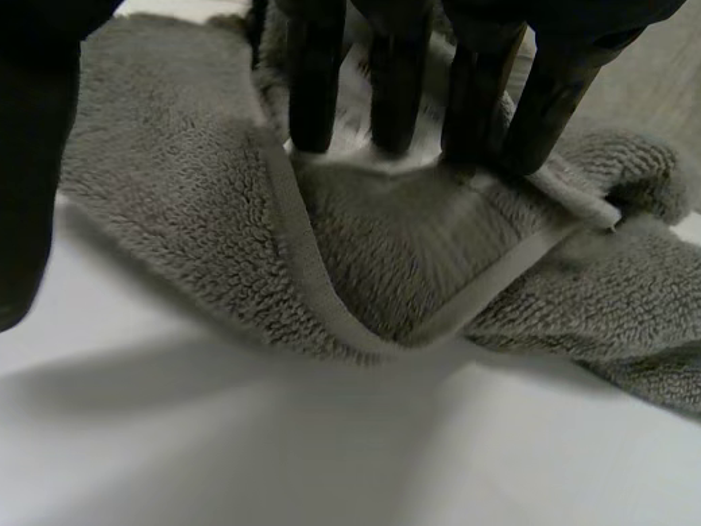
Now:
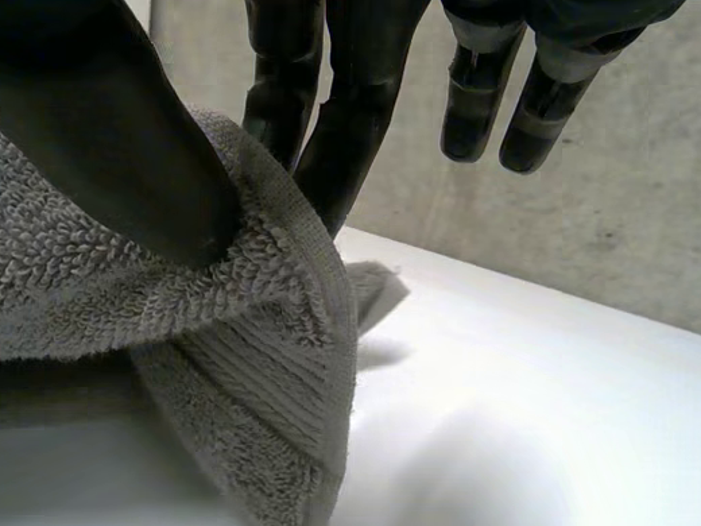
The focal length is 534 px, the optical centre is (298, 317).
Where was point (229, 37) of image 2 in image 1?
out of view
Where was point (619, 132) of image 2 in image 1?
out of view
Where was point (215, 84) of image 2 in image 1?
out of view
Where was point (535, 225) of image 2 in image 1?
out of view
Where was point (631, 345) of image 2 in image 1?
out of view
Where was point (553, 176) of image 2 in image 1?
out of view
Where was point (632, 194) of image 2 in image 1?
out of view
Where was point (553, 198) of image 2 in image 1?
out of view
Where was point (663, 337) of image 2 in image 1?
out of view
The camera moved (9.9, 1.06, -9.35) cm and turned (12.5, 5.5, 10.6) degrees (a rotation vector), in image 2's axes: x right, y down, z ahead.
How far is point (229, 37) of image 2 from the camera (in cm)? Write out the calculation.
In image 1: out of view, so can't triangulate
Depth by eye ≈ 83.7 cm
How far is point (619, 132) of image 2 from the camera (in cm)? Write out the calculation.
In image 1: out of view, so can't triangulate
Depth by eye ≈ 57.2 cm
